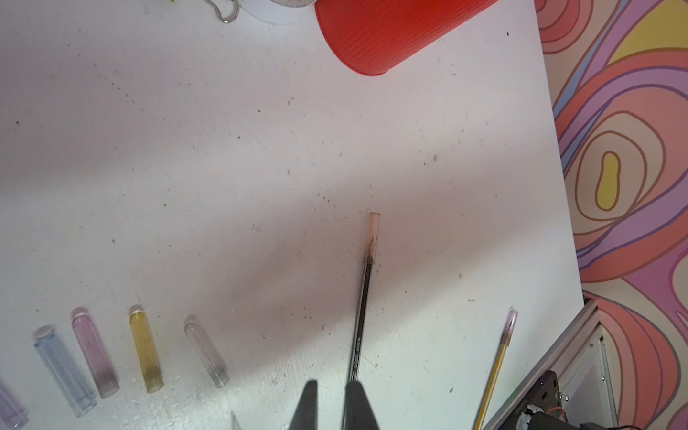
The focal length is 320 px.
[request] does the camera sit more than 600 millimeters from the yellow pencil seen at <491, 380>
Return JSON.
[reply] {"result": false}
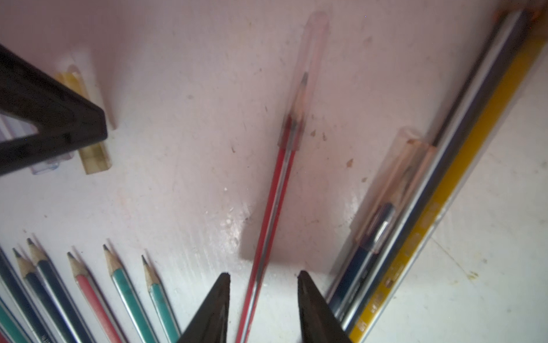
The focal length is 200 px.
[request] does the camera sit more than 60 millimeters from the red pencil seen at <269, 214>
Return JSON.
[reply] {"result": true}
